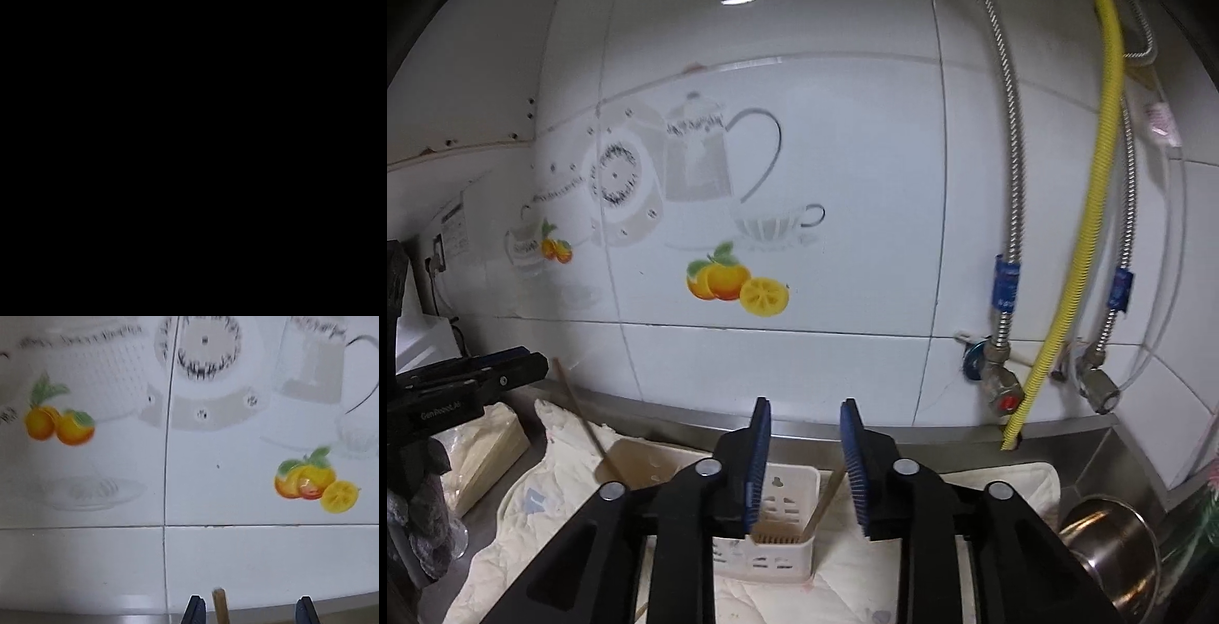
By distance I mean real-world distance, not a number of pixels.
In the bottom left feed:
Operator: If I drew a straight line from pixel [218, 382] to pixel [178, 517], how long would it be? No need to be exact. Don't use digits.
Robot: one hundred twenty-four millimetres
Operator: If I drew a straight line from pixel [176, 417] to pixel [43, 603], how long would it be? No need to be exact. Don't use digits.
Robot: two hundred fifty millimetres
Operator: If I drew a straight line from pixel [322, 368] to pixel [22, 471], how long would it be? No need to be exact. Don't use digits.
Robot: two hundred eighty-one millimetres
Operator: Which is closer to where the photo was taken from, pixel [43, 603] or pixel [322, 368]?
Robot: pixel [322, 368]
